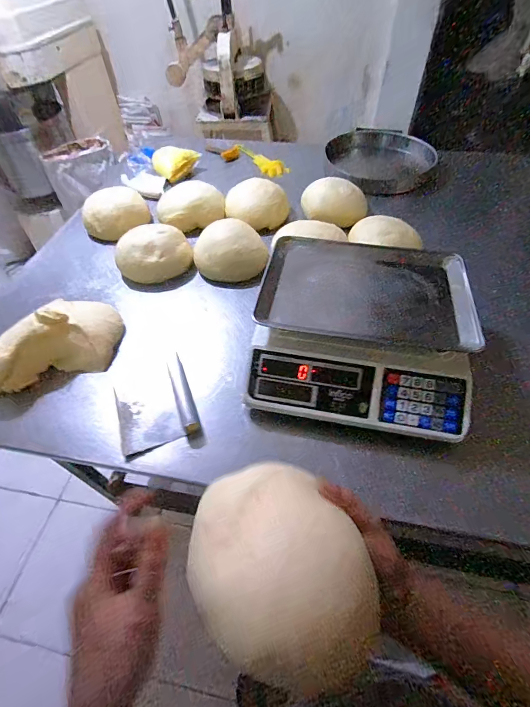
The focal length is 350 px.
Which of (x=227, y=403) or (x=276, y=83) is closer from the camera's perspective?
(x=227, y=403)

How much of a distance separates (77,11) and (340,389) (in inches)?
82.53

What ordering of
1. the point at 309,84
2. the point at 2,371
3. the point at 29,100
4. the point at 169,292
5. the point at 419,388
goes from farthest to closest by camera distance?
the point at 309,84, the point at 29,100, the point at 169,292, the point at 2,371, the point at 419,388

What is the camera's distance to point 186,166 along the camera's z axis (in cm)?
102.3

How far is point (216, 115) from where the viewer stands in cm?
166.7

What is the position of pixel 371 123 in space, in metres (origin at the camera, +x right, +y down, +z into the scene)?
(0.595, -1.288, 1.931)

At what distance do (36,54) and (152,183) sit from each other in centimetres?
109.0

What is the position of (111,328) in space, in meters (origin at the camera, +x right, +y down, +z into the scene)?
(-0.282, -0.046, 0.634)

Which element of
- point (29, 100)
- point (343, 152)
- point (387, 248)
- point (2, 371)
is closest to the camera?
point (2, 371)

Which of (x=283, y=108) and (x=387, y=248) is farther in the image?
(x=283, y=108)

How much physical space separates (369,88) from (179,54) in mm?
972

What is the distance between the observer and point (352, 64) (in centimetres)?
178.3

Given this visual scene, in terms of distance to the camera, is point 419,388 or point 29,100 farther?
point 29,100

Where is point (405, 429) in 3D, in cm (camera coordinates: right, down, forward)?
(19.7, 10.6, 48.6)

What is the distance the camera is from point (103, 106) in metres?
1.830

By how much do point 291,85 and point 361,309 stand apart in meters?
1.997

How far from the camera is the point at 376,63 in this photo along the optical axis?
1.727 m

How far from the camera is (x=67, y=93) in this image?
1608 mm

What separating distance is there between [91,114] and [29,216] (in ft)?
2.003

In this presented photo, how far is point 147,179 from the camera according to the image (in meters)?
0.984

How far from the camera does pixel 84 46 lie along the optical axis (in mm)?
1620

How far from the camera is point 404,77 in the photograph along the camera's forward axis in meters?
1.696

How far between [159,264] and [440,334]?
54.5 centimetres
